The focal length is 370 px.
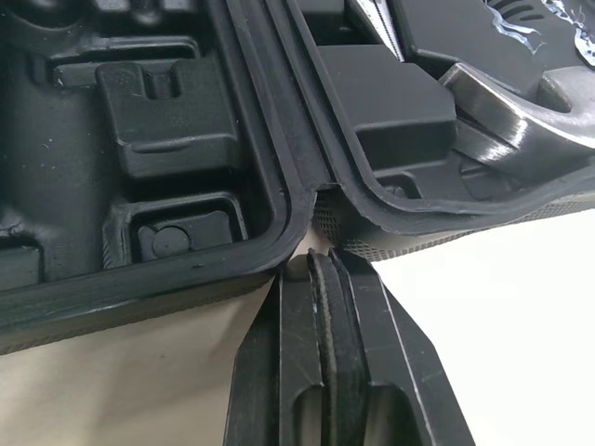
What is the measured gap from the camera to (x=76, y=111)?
99 mm

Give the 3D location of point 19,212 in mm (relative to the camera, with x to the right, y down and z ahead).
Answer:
(-64, -2, 85)

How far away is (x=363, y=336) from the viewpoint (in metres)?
0.064

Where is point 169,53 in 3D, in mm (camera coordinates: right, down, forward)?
(-40, -53, 117)

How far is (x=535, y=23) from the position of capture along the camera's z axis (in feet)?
0.430

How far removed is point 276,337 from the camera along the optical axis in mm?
66

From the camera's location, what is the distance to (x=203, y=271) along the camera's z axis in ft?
0.219

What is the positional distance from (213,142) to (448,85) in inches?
2.93

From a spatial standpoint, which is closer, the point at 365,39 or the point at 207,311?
the point at 207,311

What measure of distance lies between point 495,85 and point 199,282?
10.2cm

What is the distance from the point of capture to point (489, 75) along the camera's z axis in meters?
0.115

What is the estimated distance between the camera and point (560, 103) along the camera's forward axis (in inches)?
4.61

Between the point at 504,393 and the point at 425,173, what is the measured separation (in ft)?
0.215

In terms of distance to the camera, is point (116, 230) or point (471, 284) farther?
point (471, 284)

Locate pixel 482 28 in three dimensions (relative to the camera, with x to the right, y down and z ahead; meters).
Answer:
(0.064, -0.066, 0.125)

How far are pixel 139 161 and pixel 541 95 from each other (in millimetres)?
125

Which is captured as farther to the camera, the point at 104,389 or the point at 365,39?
the point at 365,39

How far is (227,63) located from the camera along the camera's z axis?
9.7cm

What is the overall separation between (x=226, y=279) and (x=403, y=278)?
0.191 feet

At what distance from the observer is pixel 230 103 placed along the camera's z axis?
95 millimetres
